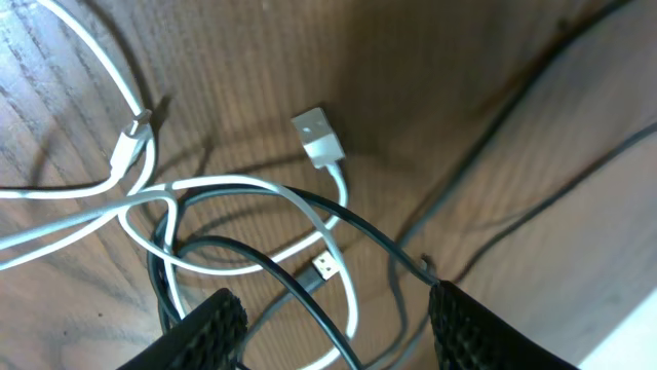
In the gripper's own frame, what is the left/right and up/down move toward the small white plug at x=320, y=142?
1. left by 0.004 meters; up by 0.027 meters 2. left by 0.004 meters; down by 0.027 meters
1.
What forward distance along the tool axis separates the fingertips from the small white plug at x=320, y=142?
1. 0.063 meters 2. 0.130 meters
1.
